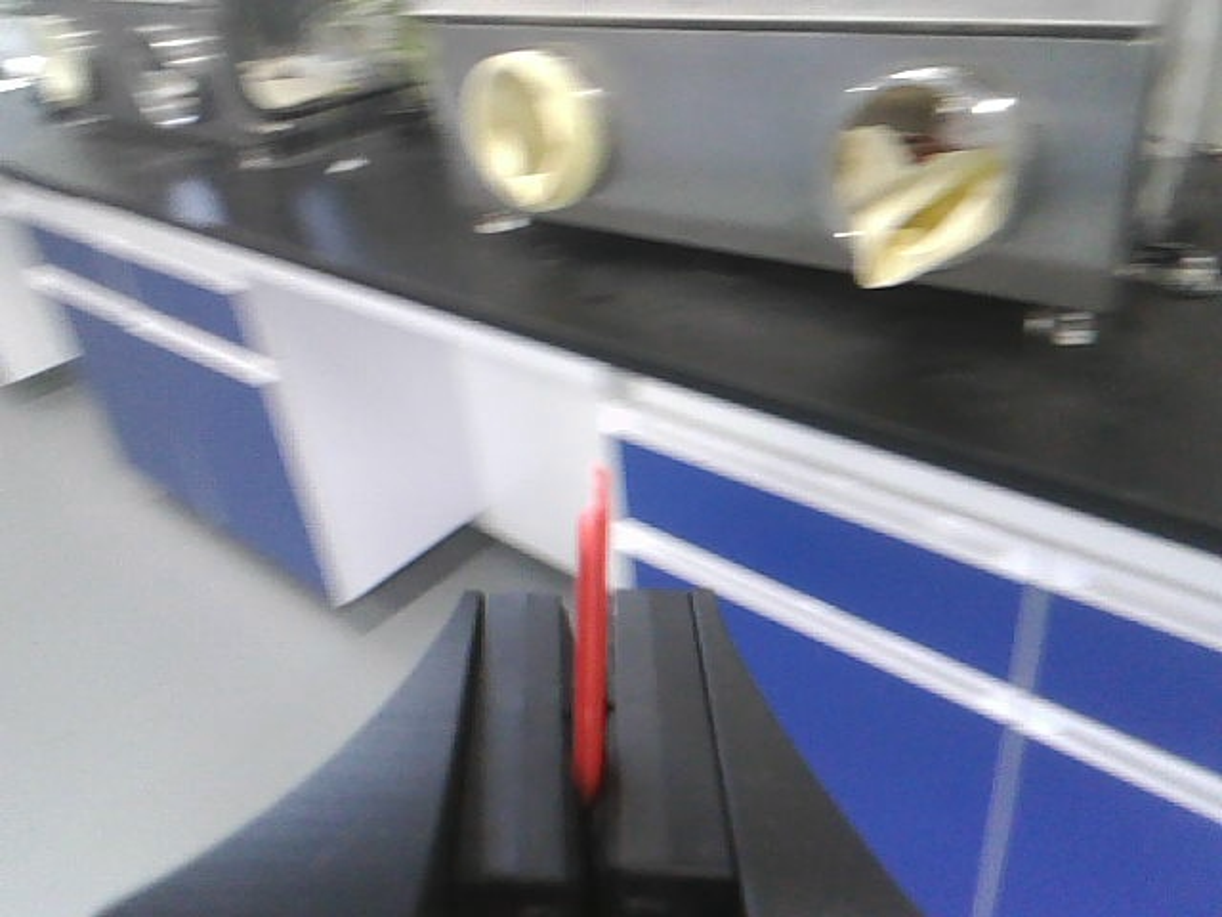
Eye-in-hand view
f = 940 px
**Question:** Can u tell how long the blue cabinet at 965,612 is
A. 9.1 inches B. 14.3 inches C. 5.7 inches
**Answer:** B

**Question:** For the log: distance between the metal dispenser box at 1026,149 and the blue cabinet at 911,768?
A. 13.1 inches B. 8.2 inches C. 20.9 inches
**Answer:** C

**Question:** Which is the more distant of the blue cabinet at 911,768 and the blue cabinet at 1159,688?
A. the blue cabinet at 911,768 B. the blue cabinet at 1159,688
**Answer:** A

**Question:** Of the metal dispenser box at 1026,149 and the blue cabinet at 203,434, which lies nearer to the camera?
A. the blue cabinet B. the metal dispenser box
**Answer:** B

